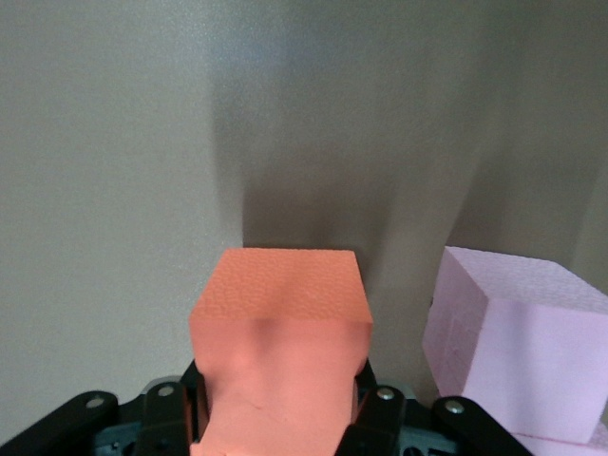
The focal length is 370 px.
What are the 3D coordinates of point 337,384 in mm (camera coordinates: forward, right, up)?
(125, 10, -52)

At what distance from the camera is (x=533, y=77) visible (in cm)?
16.8

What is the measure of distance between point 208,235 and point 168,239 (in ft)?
0.069

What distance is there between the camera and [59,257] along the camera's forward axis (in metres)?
0.191

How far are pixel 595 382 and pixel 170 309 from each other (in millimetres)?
199

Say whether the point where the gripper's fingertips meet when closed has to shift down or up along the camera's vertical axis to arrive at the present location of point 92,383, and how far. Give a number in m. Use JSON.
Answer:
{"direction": "down", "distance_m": 0.027}

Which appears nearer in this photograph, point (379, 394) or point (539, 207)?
point (379, 394)

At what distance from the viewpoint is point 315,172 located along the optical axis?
0.180 meters

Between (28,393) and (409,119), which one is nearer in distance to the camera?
(409,119)

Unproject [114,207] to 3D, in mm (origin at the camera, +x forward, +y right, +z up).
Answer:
(184, -97, 12)

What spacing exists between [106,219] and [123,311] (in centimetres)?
5.2

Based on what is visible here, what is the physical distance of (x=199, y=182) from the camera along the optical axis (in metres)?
0.181

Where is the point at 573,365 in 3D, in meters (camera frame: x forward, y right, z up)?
(0.145, 0.106, -0.053)

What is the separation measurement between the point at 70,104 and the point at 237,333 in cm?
13.6

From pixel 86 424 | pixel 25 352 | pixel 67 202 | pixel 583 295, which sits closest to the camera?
pixel 86 424

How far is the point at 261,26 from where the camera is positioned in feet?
0.526

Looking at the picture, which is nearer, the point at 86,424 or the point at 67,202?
the point at 86,424

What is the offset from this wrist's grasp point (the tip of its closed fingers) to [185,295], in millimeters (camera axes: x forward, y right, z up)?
(35, -55, 28)

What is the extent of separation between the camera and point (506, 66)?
6.57 inches

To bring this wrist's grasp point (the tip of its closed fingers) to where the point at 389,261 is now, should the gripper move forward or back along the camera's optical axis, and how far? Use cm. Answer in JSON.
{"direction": "forward", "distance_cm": 3.1}

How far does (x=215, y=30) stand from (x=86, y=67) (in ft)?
0.198

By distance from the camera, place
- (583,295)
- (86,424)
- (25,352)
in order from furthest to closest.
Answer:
1. (25,352)
2. (583,295)
3. (86,424)

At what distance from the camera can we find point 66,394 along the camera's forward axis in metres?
0.218

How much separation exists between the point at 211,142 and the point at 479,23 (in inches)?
5.21

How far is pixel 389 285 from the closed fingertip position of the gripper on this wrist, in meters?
0.074

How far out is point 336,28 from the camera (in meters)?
0.161

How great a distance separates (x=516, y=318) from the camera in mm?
140
